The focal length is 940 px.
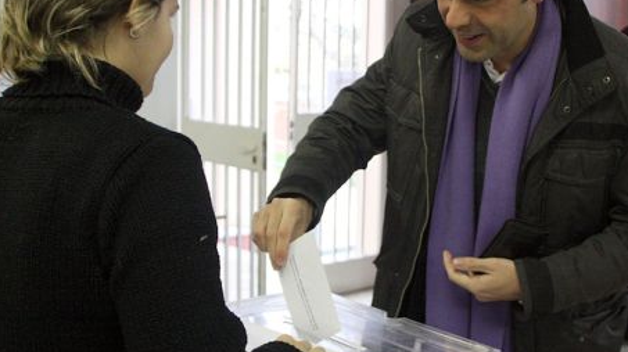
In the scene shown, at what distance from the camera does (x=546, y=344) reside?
5.20 ft

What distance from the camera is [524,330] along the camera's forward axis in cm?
158

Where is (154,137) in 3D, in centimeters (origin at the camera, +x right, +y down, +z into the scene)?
(-15, -4, 93)

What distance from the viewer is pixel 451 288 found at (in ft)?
5.43

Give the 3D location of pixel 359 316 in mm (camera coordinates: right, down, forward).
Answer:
(78, 241, 1610)

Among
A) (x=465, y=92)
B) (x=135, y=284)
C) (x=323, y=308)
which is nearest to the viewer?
(x=135, y=284)

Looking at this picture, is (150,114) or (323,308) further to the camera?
(150,114)

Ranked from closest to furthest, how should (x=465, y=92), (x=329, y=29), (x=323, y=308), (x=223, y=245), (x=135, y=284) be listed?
(x=135, y=284) → (x=323, y=308) → (x=465, y=92) → (x=223, y=245) → (x=329, y=29)

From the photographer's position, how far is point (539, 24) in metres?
1.63

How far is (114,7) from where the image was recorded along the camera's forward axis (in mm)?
968

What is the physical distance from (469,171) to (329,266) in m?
3.71

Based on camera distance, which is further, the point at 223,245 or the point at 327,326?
the point at 223,245

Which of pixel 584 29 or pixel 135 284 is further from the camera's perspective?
pixel 584 29

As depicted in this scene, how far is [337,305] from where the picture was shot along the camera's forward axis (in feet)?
5.42

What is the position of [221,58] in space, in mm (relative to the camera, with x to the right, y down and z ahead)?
(-408, -516, 4240)

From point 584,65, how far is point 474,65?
7.8 inches

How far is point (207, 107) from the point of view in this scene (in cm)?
441

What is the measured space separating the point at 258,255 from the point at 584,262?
9.37ft

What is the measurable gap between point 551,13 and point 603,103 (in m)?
0.20

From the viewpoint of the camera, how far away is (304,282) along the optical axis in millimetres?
1401

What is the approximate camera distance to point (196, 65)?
14.7ft

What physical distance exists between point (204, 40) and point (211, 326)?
3.53 meters

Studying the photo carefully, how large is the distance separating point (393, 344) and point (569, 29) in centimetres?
63
